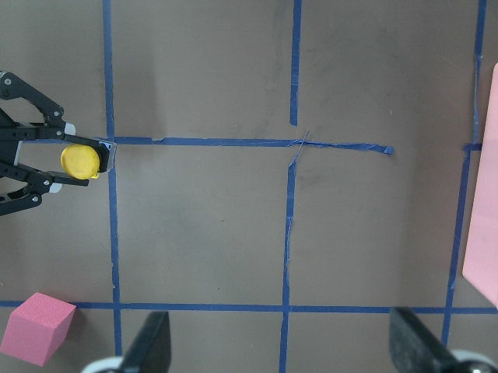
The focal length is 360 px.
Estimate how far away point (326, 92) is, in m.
0.471
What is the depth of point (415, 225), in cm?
50.0
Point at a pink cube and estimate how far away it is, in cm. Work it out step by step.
Position in the image: (39, 322)
Opposite edges: (9, 319), (64, 338)
Apparent size = sqrt((64 - 9)^2 + (338 - 319)^2) = 58 px
Actual size: about 7.7 cm
Depth = focal length * actual size / apparent size = 360 * 7.7 / 58 = 47.8 cm
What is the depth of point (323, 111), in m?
0.475
